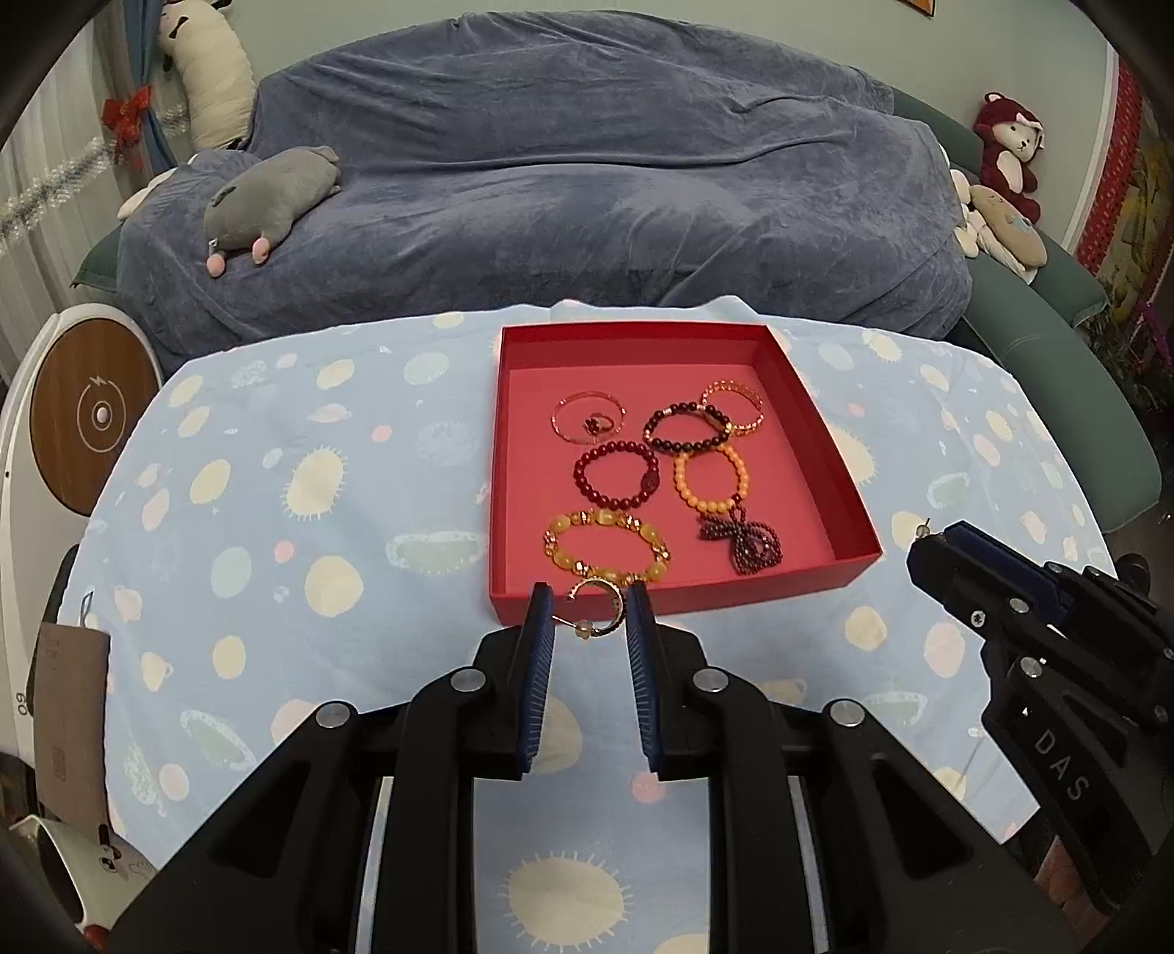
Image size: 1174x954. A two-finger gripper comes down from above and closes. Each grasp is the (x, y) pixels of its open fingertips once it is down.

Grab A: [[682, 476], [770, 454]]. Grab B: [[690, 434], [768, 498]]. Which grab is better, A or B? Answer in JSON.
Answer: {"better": "B", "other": "slips"}

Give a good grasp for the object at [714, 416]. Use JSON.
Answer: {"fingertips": [[705, 437], [758, 500]]}

